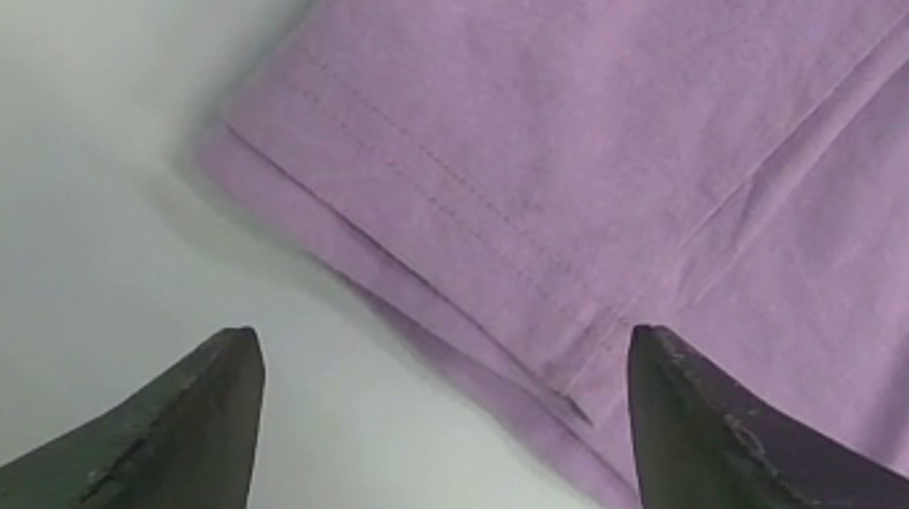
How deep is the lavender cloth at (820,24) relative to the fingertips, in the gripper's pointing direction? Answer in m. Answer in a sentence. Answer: The approach depth from the fingertips to the lavender cloth at (820,24) is about 0.076m.
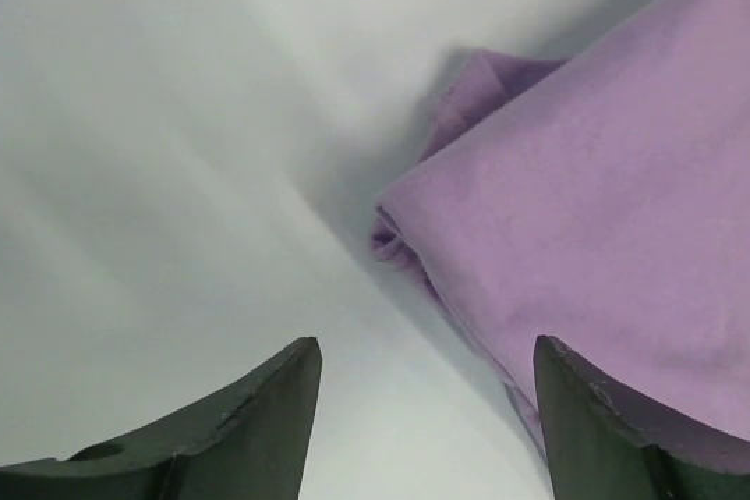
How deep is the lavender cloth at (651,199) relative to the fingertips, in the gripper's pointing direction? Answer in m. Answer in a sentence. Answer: The approach depth from the fingertips to the lavender cloth at (651,199) is about 0.079m.
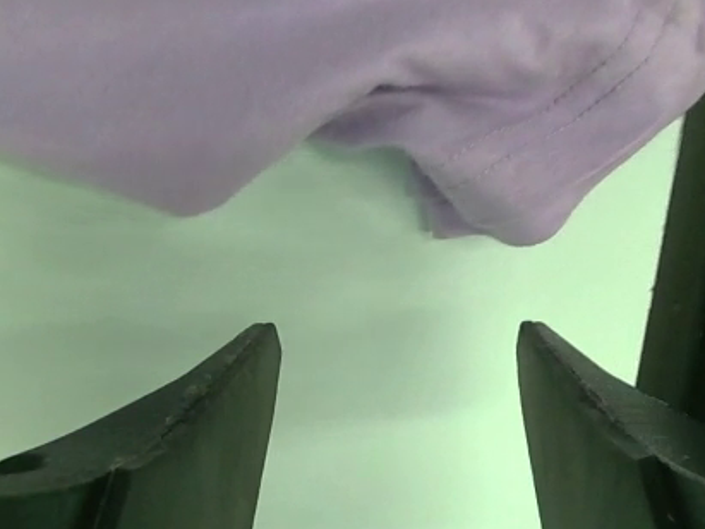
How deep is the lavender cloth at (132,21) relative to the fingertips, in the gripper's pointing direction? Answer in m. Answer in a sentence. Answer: The approach depth from the fingertips to the lavender cloth at (132,21) is about 0.052m.
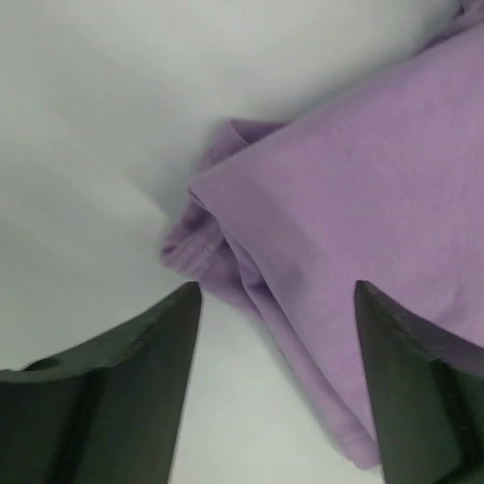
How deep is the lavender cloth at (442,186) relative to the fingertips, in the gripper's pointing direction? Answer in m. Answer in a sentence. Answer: The approach depth from the fingertips to the lavender cloth at (442,186) is about 0.083m.
